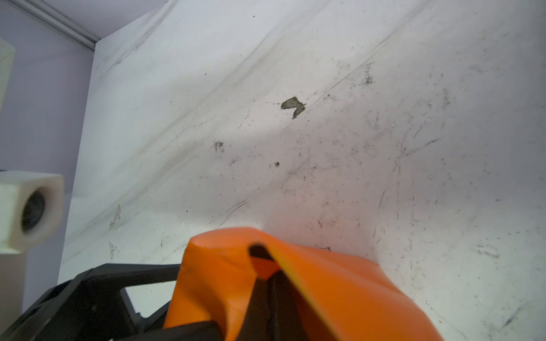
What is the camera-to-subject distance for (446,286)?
164 mm

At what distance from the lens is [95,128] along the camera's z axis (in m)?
0.435

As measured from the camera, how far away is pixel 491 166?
165 millimetres

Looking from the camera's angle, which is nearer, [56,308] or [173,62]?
[56,308]

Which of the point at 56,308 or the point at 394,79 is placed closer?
the point at 56,308

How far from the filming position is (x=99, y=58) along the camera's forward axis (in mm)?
479

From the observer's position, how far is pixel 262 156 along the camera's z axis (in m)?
0.254

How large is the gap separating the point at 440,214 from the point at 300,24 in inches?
10.37

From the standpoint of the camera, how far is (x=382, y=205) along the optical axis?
0.630ft

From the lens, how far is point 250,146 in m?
0.263

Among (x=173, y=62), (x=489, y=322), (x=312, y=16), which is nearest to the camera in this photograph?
(x=489, y=322)

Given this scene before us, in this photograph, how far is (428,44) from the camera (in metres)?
0.198

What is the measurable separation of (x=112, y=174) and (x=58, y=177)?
1.130 feet

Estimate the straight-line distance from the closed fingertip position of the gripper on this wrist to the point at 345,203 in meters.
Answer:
0.139

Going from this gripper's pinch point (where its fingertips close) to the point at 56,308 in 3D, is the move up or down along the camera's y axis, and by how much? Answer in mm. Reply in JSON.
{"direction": "down", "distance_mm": 23}

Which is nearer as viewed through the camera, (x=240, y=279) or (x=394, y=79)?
(x=240, y=279)

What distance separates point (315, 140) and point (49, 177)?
0.706ft

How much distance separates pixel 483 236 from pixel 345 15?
0.845ft

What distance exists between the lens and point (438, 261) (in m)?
0.169

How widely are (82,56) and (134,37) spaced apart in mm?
198

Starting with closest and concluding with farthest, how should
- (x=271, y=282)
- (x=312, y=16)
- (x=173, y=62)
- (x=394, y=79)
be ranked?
(x=271, y=282) → (x=394, y=79) → (x=312, y=16) → (x=173, y=62)

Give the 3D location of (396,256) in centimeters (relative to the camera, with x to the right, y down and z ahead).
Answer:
(12.0, 8.1, 18.1)

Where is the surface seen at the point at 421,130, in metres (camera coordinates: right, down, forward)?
(0.149, -0.032, 0.189)

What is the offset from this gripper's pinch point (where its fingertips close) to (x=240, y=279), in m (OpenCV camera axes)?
(-0.015, 0.006, 0.008)

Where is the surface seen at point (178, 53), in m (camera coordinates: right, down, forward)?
(-0.171, -0.194, 0.357)

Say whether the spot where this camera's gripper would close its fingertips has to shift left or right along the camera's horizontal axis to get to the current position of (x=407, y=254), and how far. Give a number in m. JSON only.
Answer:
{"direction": "right", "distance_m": 0.129}

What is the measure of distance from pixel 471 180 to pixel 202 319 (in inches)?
9.27
